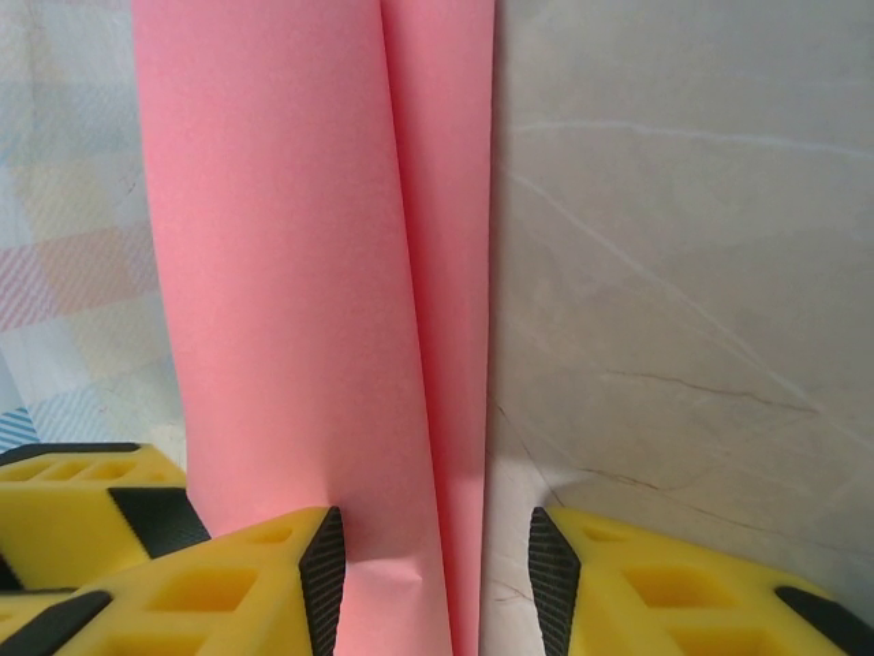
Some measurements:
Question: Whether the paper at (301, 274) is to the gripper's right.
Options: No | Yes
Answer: No

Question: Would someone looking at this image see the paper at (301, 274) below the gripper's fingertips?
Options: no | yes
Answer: no

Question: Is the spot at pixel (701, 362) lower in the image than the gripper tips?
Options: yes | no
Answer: no

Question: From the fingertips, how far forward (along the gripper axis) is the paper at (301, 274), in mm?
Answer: 7 millimeters.

